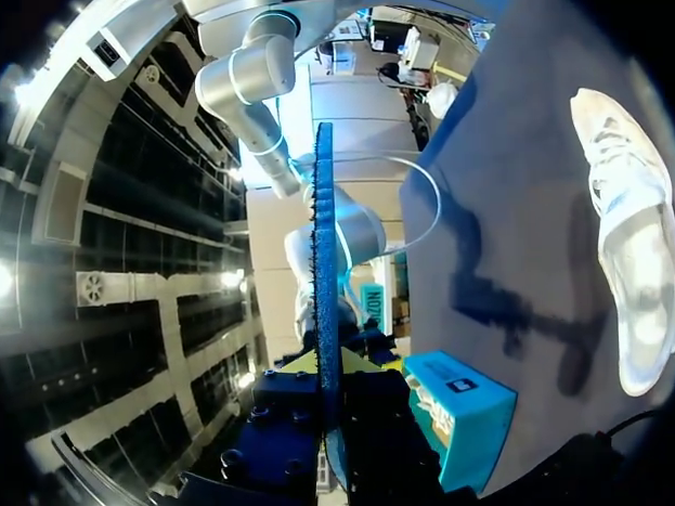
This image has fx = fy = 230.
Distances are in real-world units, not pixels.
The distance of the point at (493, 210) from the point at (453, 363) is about 15.1 inches.
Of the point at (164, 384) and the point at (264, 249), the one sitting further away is the point at (164, 384).
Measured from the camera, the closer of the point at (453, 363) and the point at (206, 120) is the point at (453, 363).
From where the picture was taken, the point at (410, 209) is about 34.6 inches away.
